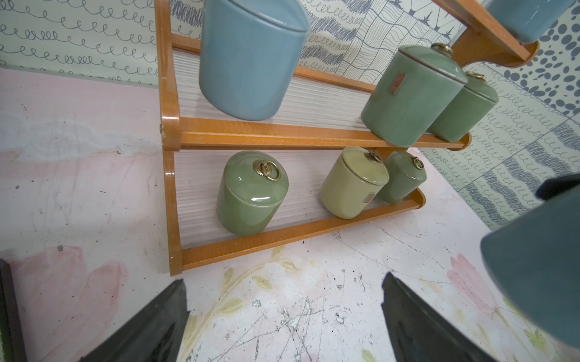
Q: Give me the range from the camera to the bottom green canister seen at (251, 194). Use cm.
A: 20.7 cm
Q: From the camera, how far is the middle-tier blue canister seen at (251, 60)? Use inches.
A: 5.4 in
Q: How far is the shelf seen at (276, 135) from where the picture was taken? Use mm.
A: 175 mm
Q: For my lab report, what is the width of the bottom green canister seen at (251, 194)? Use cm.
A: 6.8 cm
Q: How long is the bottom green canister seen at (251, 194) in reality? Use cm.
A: 9.8 cm
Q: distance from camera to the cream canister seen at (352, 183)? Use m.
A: 0.293 m
